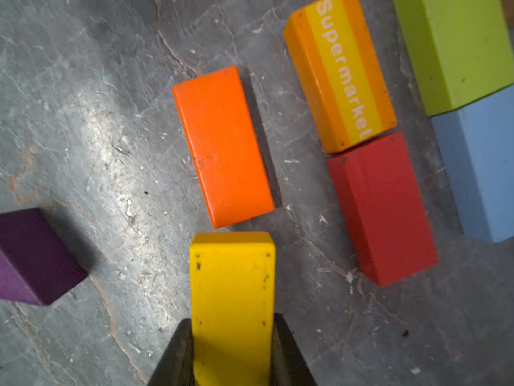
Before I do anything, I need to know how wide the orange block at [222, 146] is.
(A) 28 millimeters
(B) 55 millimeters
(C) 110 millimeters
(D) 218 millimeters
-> A
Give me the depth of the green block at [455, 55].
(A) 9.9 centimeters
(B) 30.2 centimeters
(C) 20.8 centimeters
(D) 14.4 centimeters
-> A
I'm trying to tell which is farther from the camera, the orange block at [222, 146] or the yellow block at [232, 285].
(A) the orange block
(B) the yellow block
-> A
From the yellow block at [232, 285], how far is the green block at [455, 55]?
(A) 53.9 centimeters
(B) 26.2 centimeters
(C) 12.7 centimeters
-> C
